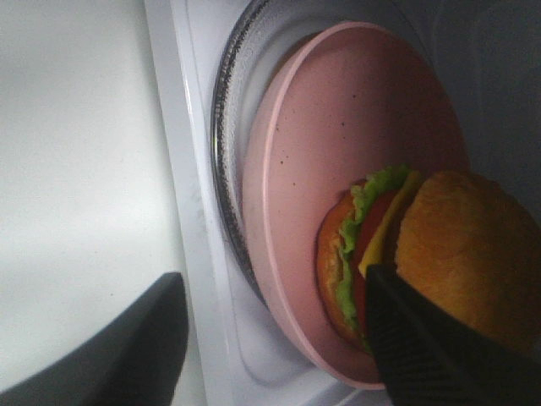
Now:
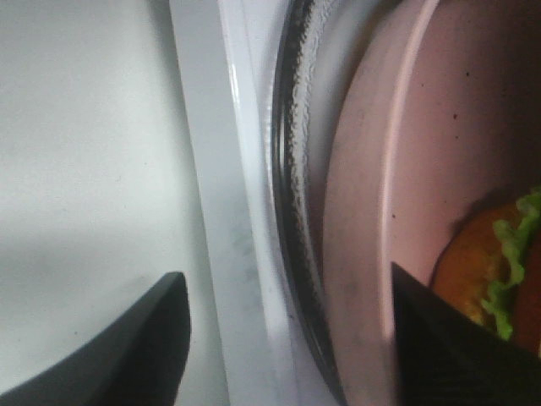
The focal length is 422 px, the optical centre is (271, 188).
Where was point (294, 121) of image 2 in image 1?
[223, 126]
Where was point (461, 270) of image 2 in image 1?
[333, 218]
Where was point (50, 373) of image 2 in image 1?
on the gripper
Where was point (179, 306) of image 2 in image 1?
on the gripper
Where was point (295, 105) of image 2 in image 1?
[223, 117]
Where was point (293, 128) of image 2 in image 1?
[223, 130]
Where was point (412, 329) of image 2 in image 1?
on the gripper
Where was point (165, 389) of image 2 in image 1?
on the gripper
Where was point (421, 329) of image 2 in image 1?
on the gripper
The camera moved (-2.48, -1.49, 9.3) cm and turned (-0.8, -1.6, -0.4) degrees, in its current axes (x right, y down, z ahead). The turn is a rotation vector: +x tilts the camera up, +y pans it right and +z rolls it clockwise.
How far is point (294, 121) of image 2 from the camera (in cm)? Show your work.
In image 1: (223, 126)
Lens distortion: small
Without the rotation = (223, 126) rotated by (0.8, 1.6, 0.4) degrees = (235, 120)
Parallax in x = 235 - 294 = -59 px
Pixels from centre = 235 - 271 = -36 px
Depth = (focal length * move right - pixels from centre * move ahead) / parallax = (422 * (-2.48) - (-36) * 9.3) / (-59) = (-1046.56 - (-334.8)) / (-59) = -711.76 / (-59) = 12.1 cm
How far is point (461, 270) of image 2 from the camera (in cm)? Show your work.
In image 1: (333, 218)
Lens distortion: small
Without the rotation = (333, 218) rotated by (0.8, 1.6, 0.4) degrees = (345, 213)
Parallax in x = 345 - 461 = -116 px
Pixels from centre = 345 - 271 = 74 px
Depth = (focal length * move right - pixels from centre * move ahead) / parallax = (422 * (-2.48) - 74 * 9.3) / (-116) = (-1046.56 - 688.2) / (-116) = -1734.76 / (-116) = 15.0 cm
